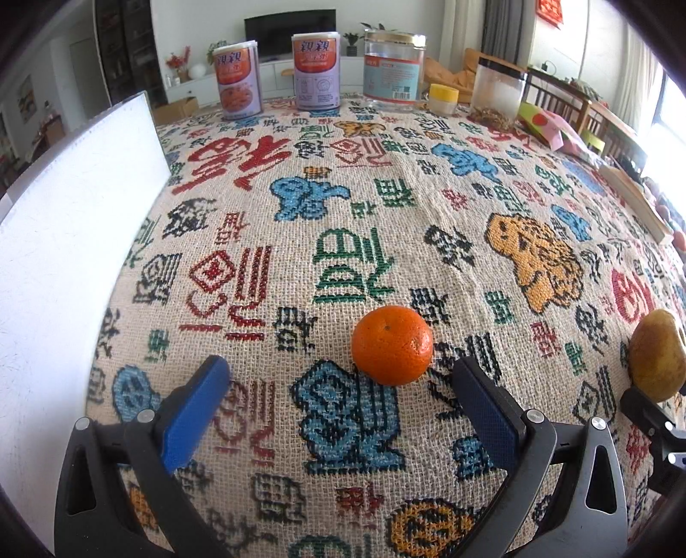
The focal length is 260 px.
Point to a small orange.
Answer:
(391,345)

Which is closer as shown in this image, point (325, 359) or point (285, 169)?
point (325, 359)

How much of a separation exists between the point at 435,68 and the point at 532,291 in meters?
2.087

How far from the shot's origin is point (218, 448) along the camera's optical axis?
0.289 feet

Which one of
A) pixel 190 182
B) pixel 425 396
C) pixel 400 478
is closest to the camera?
pixel 400 478

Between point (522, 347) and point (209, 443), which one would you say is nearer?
point (209, 443)

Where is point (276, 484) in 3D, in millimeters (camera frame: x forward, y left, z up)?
(81, 25, -79)

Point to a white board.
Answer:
(64, 257)

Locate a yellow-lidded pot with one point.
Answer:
(443, 99)

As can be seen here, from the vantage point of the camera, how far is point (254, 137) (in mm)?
261

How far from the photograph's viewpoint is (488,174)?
0.710 ft

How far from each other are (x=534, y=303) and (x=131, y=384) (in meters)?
0.233

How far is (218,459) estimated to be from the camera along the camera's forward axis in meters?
0.085

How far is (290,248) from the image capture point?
0.154 m

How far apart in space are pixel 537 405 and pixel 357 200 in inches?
6.76

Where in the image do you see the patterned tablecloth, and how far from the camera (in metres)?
(343, 206), 0.178 metres

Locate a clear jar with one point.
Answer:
(395, 69)

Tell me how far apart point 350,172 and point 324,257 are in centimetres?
9.7

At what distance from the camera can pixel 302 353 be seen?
0.116 metres

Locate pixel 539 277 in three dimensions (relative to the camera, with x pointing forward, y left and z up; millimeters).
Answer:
(140, -133, 4)

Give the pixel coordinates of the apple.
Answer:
(658, 356)

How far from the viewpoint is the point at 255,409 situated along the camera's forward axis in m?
0.100

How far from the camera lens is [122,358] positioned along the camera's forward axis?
0.108 metres
